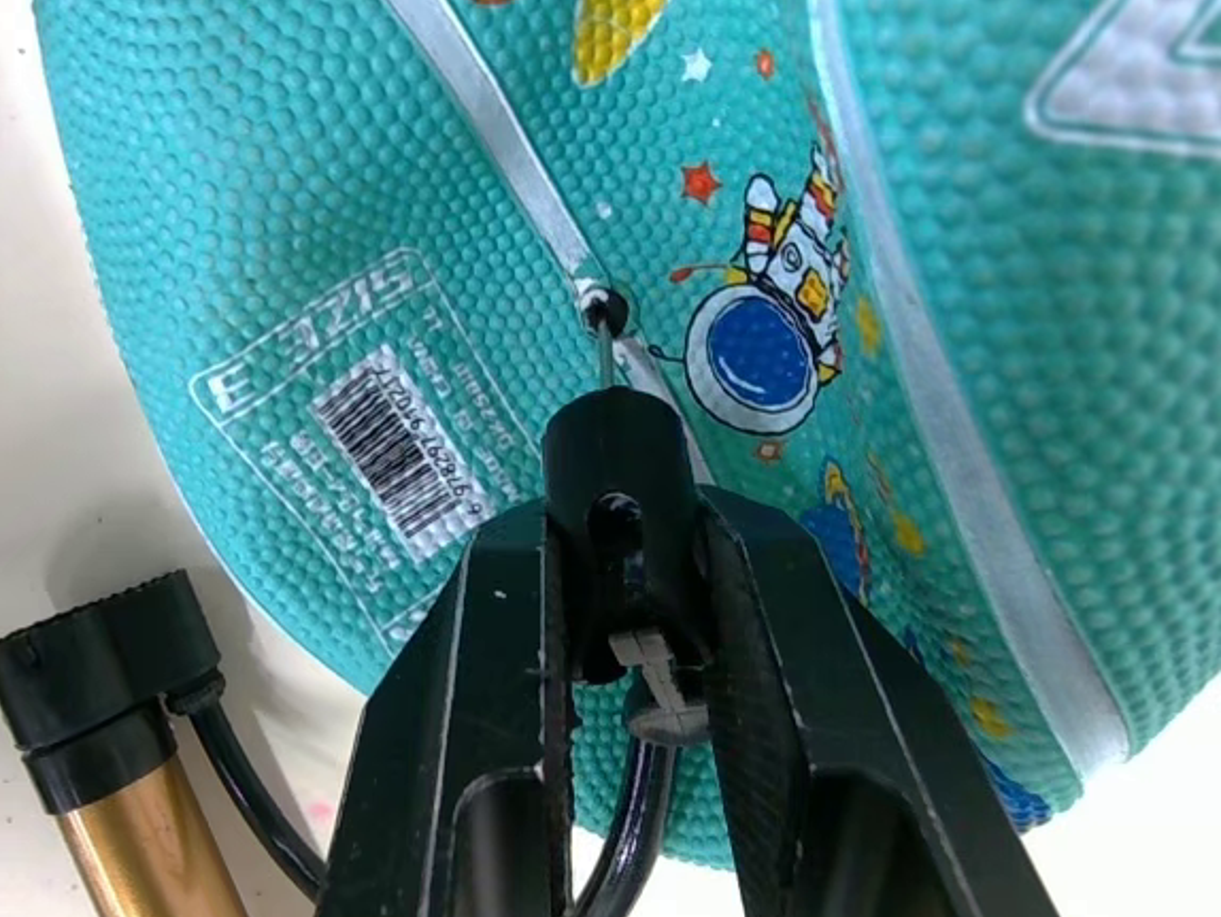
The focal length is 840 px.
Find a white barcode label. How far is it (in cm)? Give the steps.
Pixel: (377, 413)
Opposite edges: (347, 374), (457, 536)
Apparent span = √((457 − 347)² + (536 − 374)²) = 196 px
Actual span ≈ 2.7 cm
Depth = focal length × actual span / apparent span = 840 × 2.7 / 196 = 11.6 cm
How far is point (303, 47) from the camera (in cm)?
9.8
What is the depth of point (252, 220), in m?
0.104
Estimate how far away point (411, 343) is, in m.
0.118
